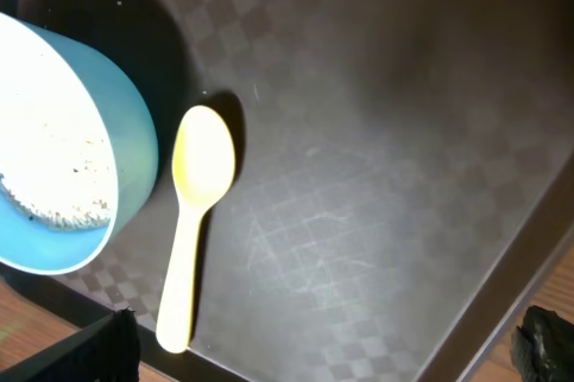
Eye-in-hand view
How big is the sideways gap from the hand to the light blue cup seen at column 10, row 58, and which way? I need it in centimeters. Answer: I'd say 14.3 cm left.
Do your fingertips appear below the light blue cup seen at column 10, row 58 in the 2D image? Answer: Yes.
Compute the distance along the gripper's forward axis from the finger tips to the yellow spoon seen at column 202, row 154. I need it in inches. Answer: About 4.4 in, forward only.
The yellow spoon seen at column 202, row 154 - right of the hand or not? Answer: No
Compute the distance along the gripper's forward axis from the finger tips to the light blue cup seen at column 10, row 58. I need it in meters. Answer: Roughly 0.113 m ahead of the tips.
